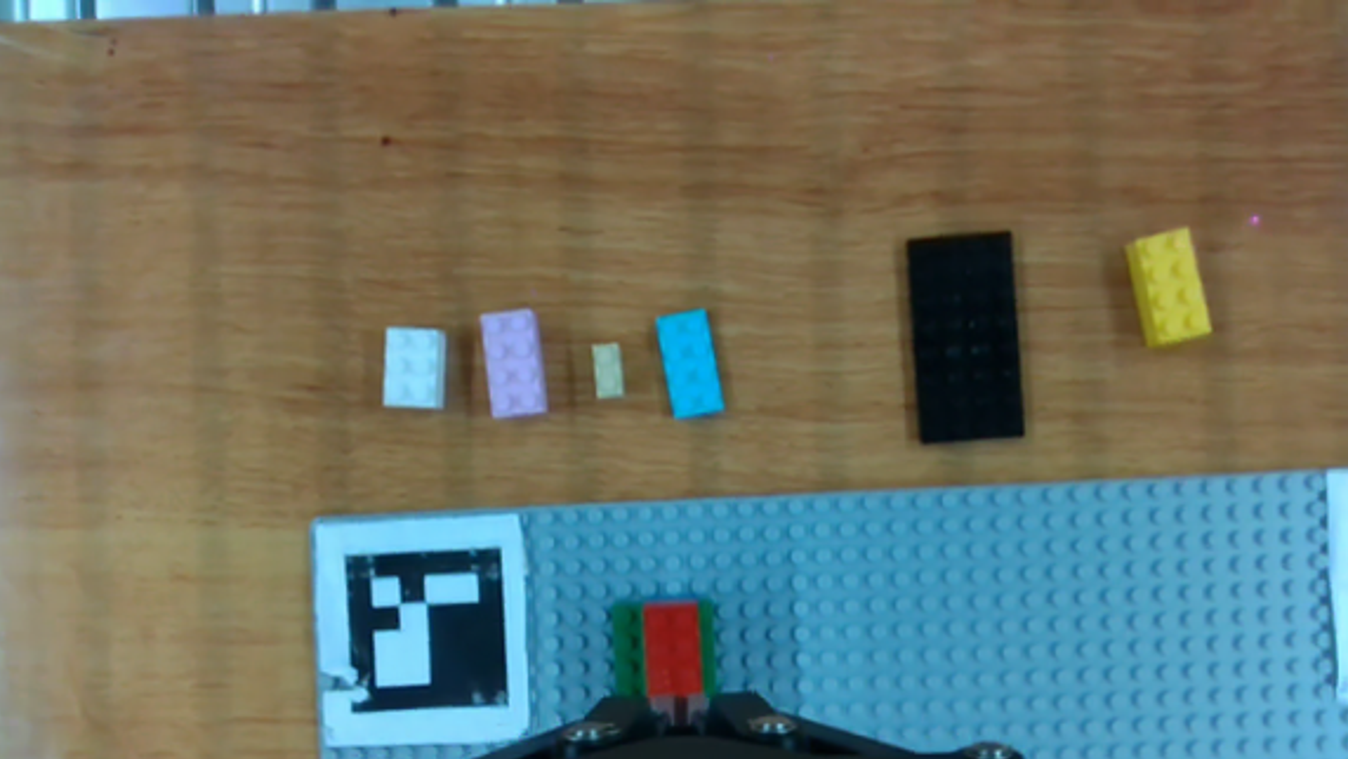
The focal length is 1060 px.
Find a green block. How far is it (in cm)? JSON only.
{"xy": [623, 611], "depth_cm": 33.5}
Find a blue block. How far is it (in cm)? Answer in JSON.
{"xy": [686, 345], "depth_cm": 33.5}
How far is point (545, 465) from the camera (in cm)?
34.2
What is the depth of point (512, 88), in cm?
34.2
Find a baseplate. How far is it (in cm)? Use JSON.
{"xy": [1073, 621], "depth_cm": 33.4}
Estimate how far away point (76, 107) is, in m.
0.35
